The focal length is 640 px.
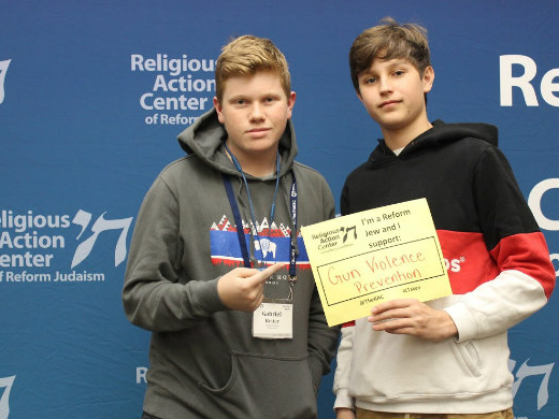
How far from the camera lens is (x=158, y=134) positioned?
8.41 ft

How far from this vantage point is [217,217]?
1.74 metres

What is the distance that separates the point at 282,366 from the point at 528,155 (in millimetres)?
1481

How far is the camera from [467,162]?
1.72m

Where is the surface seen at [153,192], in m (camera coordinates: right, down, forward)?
(-0.34, -0.05, 1.75)

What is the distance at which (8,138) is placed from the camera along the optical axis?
8.31 feet

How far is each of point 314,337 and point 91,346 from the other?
1.07 meters

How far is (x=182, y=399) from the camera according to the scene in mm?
1695

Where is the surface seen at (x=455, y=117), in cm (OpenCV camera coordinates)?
(71, -37, 261)

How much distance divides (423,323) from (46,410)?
1658 millimetres

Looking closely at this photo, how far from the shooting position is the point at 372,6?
2.58 metres

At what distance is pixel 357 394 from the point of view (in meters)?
1.79

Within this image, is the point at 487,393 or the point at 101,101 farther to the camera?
the point at 101,101

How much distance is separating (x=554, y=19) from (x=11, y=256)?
237cm

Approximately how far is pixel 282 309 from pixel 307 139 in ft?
3.33

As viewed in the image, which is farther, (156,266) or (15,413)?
(15,413)

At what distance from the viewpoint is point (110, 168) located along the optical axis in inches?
100

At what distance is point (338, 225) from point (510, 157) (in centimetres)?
127

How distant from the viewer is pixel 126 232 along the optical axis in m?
2.56

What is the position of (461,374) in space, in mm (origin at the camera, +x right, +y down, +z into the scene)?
(471, 427, 1659)

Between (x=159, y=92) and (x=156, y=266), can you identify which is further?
(x=159, y=92)
